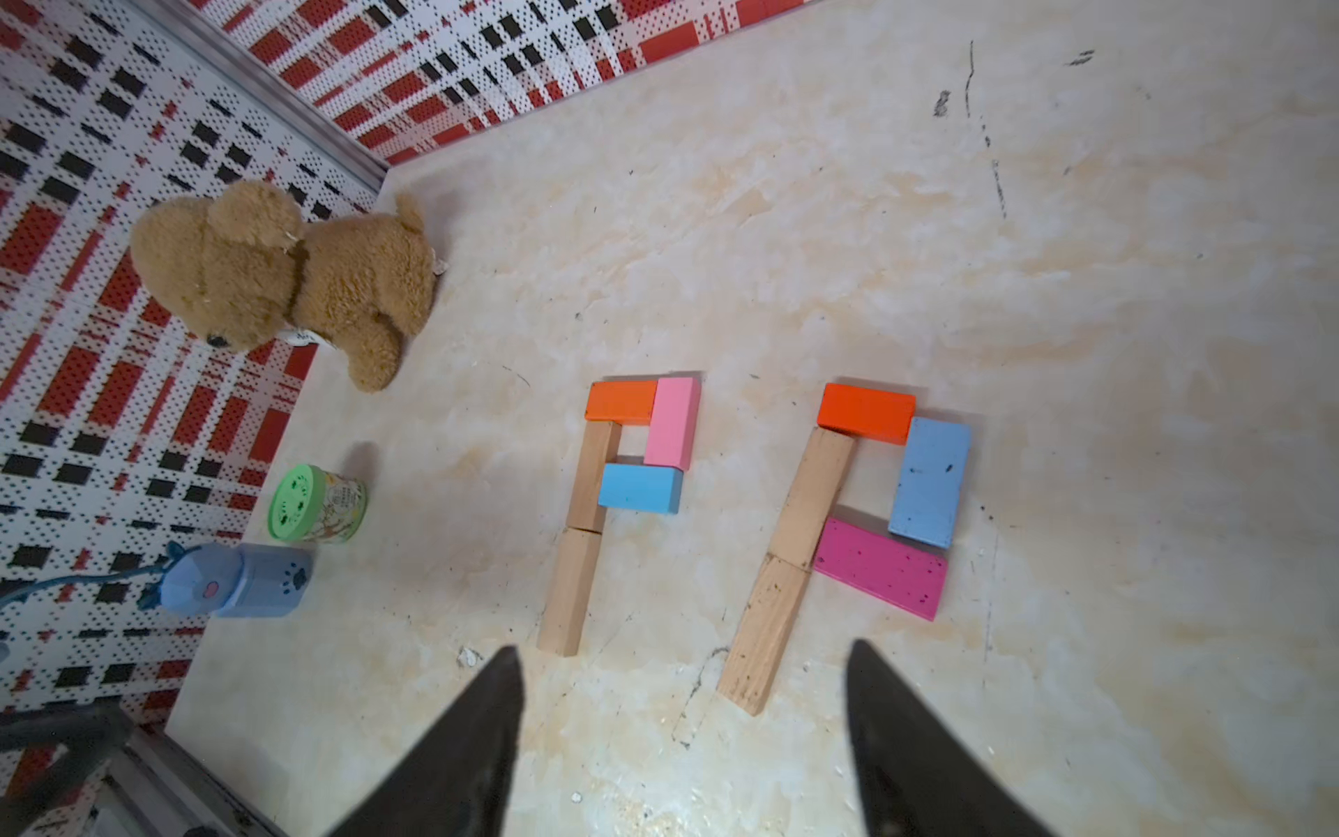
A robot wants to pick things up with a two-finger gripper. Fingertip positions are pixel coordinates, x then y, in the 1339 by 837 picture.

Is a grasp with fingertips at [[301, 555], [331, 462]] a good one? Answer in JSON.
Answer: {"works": true}

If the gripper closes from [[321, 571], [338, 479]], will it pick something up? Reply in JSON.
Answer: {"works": false, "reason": "finger_hits_object"}

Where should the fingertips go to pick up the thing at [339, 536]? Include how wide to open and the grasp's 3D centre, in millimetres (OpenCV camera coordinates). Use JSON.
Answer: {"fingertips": [[308, 555], [341, 462]], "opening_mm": 86, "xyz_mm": [-343, 89, 461]}

